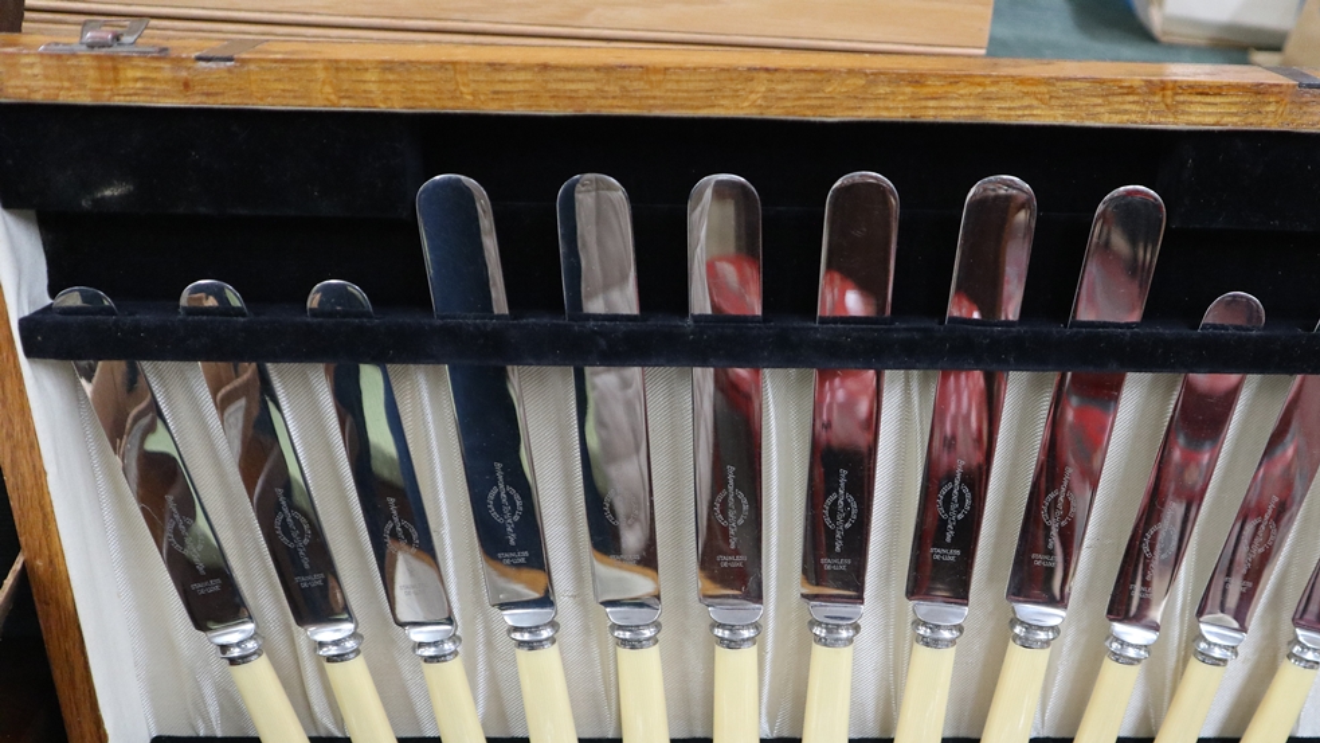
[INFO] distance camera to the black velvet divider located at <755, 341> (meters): 0.447
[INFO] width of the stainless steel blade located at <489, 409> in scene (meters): 0.018
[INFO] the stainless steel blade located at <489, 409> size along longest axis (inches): 5.3
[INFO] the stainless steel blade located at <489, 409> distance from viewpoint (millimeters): 464
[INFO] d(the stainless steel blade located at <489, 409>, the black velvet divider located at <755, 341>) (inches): 3.2
